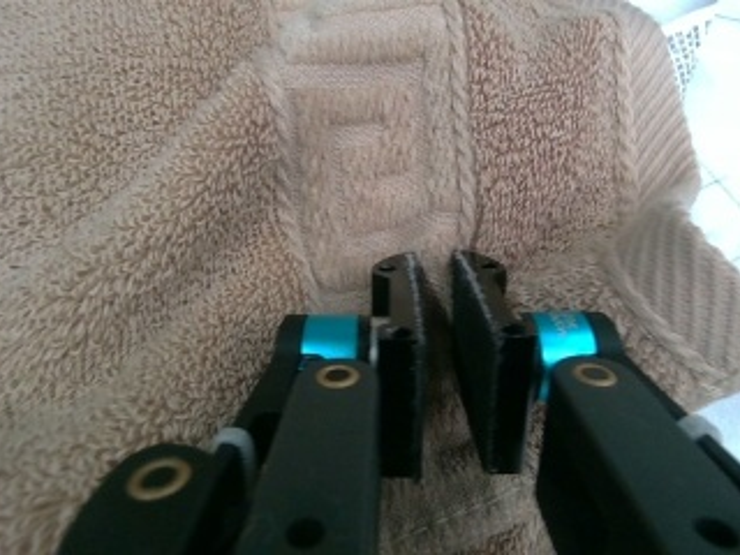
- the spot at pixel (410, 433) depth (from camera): 7.7 cm.
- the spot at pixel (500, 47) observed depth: 10.3 cm.
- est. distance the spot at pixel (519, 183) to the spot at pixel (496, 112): 1.6 cm.
